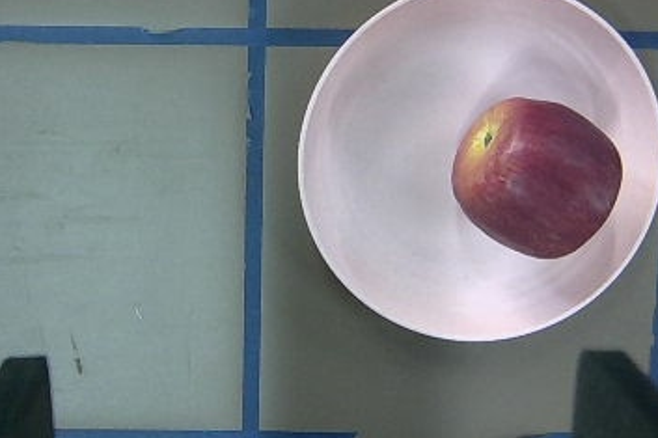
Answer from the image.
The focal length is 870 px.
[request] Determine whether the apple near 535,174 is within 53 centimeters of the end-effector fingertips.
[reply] Yes.
